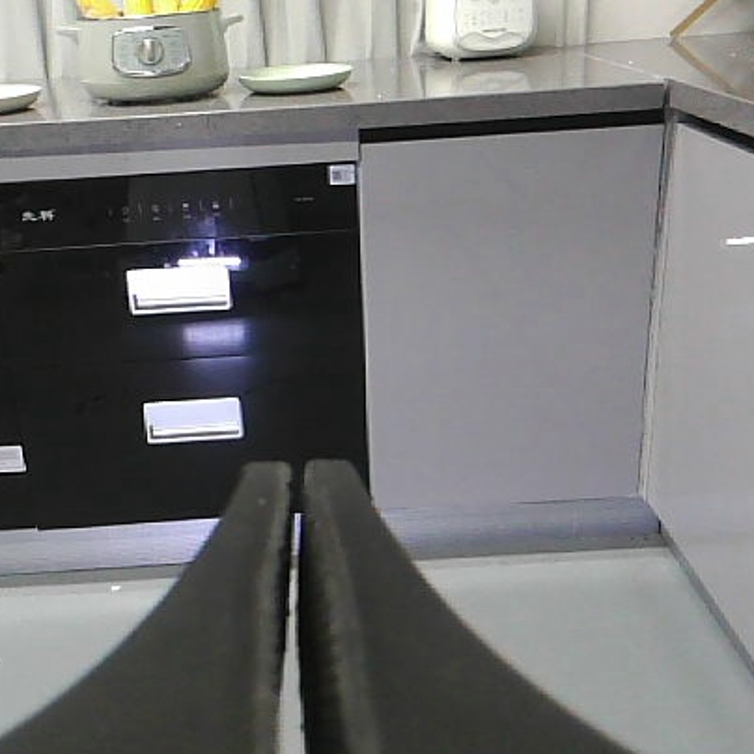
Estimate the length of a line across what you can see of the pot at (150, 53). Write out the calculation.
True size ≈ 12.6 cm
Endpoints: (148, 16), (154, 100)
Apparent size = √((154 - 148)² + (100 - 16)²) = 84 px
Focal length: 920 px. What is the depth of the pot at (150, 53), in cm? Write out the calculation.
Distance = focal length × true size / apparent size = 920 × 12.6 / 84 = 138.0 cm
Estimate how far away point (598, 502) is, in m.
1.64
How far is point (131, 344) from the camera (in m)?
1.52
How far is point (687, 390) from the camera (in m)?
1.39
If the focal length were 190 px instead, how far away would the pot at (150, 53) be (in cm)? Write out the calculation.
Distance = focal length × true size / apparent size = 190 × 12.6 / 84 = 28.5 cm
